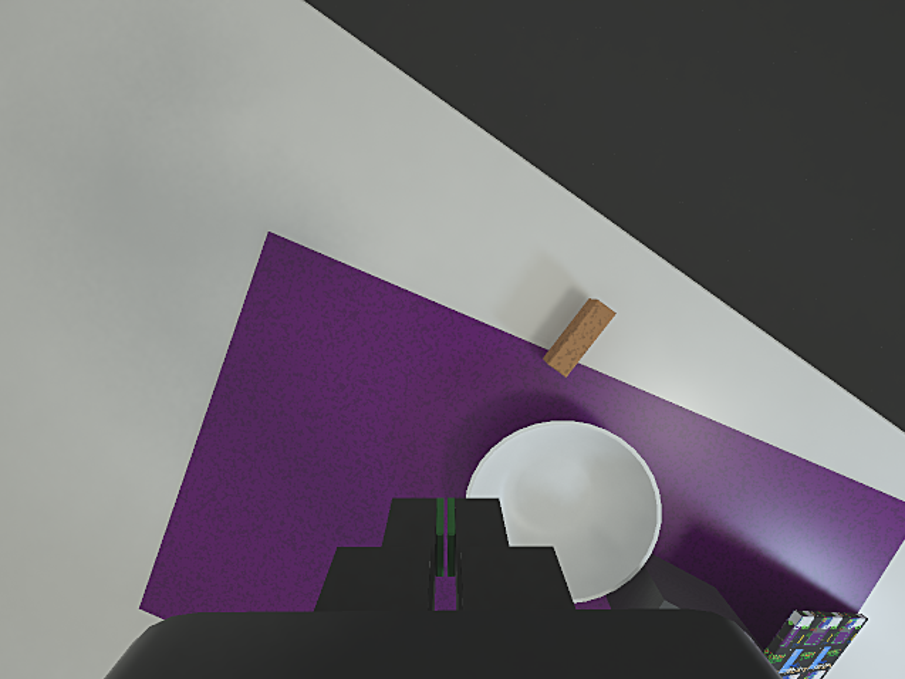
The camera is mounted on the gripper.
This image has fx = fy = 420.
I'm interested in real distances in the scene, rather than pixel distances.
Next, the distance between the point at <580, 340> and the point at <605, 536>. 162 millimeters
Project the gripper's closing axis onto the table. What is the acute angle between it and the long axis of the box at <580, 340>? 54 degrees
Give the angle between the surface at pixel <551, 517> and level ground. 0 degrees
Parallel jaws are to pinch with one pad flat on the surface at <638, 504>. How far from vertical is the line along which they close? 53 degrees
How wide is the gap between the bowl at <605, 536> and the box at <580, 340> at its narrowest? 31 millimeters
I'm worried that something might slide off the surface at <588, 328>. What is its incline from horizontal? 1 degree
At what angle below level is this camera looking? 82 degrees
